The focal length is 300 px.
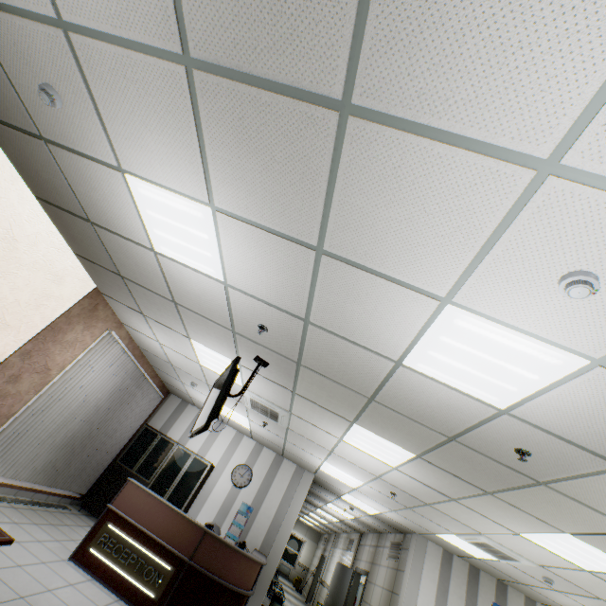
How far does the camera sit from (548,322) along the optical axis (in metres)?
1.92

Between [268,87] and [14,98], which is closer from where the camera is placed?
[268,87]

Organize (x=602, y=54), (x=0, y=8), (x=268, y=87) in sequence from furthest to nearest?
(x=0, y=8) > (x=268, y=87) > (x=602, y=54)

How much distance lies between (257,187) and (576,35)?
68.1 inches

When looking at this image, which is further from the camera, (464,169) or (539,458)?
(539,458)

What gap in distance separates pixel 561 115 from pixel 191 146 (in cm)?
214

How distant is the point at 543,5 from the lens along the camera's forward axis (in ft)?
3.50

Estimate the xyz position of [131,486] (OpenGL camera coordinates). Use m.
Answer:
(-2.92, -3.12, -5.15)

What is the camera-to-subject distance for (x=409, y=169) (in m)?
1.65

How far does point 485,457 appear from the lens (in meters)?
3.51

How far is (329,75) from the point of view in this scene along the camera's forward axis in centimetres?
151

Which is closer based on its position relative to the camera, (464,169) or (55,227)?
(464,169)

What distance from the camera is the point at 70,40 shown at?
2.05 meters

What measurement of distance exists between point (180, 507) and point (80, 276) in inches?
232

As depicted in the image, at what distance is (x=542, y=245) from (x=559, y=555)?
5769mm

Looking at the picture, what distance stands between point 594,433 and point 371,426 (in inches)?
96.2

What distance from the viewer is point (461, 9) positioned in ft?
3.80

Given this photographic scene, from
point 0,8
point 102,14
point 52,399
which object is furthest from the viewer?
point 52,399

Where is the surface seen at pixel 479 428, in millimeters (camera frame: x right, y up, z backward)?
(1824, -1296, -3129)

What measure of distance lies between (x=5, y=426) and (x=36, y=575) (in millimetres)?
2394

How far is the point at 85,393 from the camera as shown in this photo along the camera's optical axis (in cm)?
610

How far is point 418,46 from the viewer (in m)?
1.29

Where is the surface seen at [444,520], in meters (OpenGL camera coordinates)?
(2.79, -4.29, -5.98)
